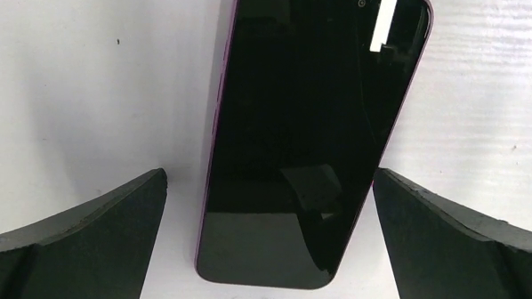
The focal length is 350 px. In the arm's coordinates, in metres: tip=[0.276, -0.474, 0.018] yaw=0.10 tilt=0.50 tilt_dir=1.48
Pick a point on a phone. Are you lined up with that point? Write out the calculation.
Phone: pixel (326, 43)
Going straight down, the gripper lands at: (268, 175)
Offset right in the picture ≈ 0.021 m
Offset up in the picture ≈ 0.056 m
Picture right, in the arm's axes = (cos(yaw), sin(yaw)) = (cos(0.10), sin(0.10)) = (0.995, 0.100)
Picture up, in the arm's axes = (-sin(yaw), cos(yaw)) = (-0.100, 0.995)
Move = offset right * picture right + offset up * picture up = 0.021 * (0.995, 0.100) + 0.056 * (-0.100, 0.995) = (0.015, 0.058) m
Target = tip + move = (0.276, -0.474) + (0.015, 0.058) = (0.291, -0.416) m
Length of the move = sqrt(0.015^2 + 0.058^2) = 0.060 m
Lined up (within 0.02 m)? 0.060 >= 0.02, so no
